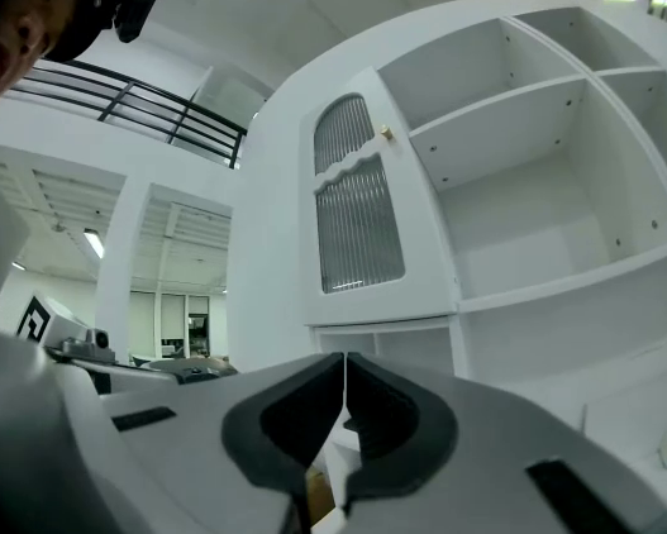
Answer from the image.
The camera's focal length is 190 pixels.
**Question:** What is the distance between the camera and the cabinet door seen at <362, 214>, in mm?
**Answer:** 340 mm

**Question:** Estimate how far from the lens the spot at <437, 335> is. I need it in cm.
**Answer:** 43.2 cm

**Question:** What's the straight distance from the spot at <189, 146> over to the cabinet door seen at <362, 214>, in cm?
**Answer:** 243.0 cm

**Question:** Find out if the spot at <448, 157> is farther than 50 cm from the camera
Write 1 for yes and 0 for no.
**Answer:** 0

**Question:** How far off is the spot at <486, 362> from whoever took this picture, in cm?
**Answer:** 35.5 cm

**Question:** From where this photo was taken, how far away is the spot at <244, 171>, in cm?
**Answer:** 172.2 cm

